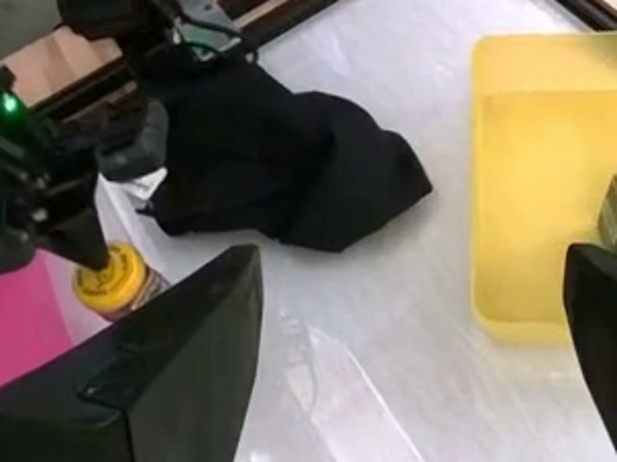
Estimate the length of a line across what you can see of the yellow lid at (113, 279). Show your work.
Actual size ≈ 5.0 cm
Edge pixels: (81, 303), (142, 258)
Size in the image = √((142 - 81)² + (303 - 258)²) = 76 px
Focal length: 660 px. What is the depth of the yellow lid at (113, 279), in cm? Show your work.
Distance from the camera = focal length · actual size / size in the image = 660 · 5.0 / 76 = 43.4 cm
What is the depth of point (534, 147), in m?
0.58
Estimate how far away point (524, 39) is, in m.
0.56
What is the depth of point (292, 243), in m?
0.54
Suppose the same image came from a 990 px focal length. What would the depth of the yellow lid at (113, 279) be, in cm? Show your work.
Distance from the camera = focal length · actual size / size in the image = 990 · 5.0 / 76 = 65.1 cm
